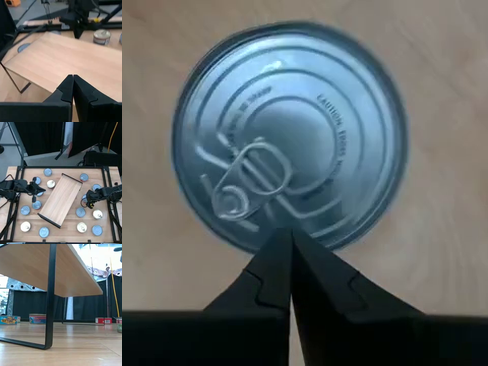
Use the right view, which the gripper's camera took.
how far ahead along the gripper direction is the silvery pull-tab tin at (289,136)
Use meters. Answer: 0.04
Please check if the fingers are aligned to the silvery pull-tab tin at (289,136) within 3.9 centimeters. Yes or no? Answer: yes
